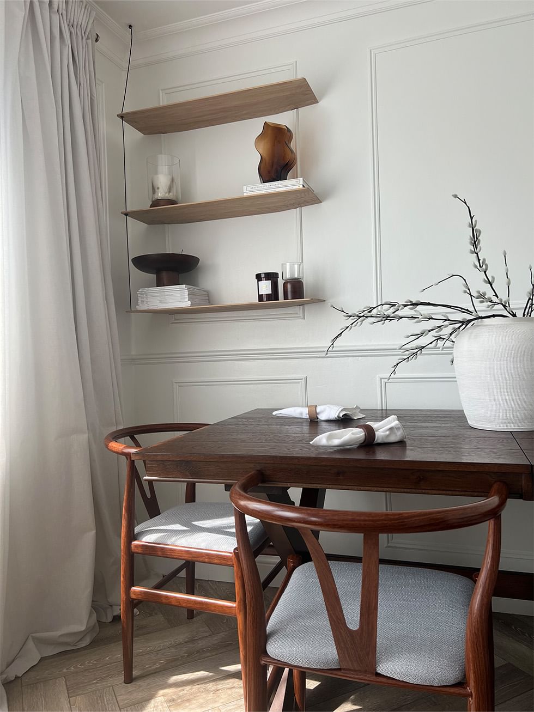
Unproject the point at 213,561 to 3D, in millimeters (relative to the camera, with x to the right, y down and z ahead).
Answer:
(-165, 631, 1628)

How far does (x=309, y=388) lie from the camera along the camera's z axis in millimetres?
2441

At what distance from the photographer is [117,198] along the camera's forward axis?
2.69 metres

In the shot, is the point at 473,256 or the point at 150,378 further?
the point at 150,378

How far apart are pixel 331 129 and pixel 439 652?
2.11m

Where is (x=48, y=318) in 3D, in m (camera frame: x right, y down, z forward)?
(-0.83, -0.14, 2.02)

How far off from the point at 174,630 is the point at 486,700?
1482 millimetres

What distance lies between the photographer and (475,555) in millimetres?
2207

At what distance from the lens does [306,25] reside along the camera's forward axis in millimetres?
2430

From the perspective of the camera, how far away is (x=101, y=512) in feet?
7.43

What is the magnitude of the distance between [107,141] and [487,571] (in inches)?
98.5

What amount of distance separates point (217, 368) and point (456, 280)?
3.84 feet

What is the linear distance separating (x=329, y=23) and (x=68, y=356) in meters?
1.87

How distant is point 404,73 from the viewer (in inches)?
89.8

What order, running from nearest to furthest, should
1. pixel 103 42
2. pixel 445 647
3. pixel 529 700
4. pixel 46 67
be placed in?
pixel 445 647 → pixel 529 700 → pixel 46 67 → pixel 103 42

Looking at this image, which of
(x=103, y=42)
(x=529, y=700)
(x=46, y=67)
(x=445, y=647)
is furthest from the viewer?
(x=103, y=42)

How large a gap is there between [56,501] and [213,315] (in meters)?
1.09

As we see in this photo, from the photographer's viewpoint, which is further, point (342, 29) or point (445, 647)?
point (342, 29)

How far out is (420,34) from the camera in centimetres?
226

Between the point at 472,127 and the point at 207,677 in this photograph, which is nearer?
the point at 207,677

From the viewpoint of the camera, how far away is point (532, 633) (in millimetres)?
2014

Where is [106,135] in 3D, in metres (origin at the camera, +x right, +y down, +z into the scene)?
(-0.79, -1.09, 2.62)

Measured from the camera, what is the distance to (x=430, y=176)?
2256mm
